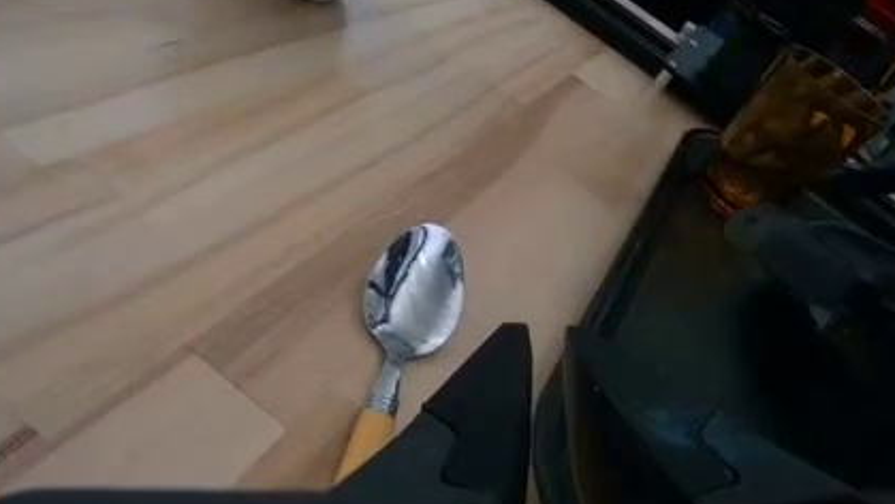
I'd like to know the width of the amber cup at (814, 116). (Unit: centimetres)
7.4 centimetres
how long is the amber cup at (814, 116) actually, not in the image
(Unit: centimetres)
12.3 centimetres
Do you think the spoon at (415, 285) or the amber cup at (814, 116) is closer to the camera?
the spoon
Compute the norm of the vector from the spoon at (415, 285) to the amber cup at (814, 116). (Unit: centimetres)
31.9 centimetres
